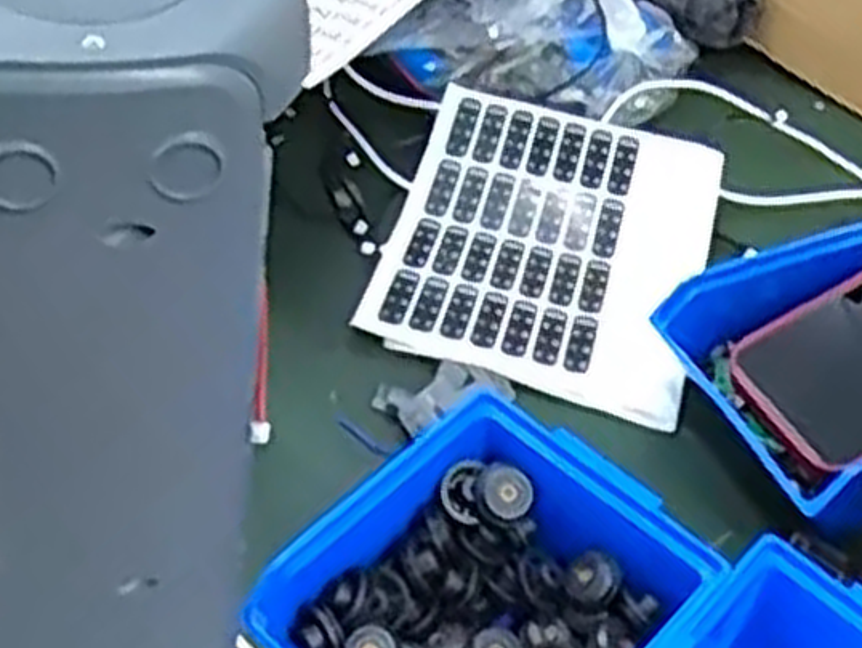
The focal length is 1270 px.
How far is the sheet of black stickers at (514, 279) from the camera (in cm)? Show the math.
Edges: (358, 301), (682, 399)
Actual size: about 17.4 cm
Size in pixels = sqrt((682 - 358)^2 + (399 - 301)^2) = 338 px
Depth = focal length * actual size / size in pixels = 1270 * 17.4 / 338 = 65.4 cm
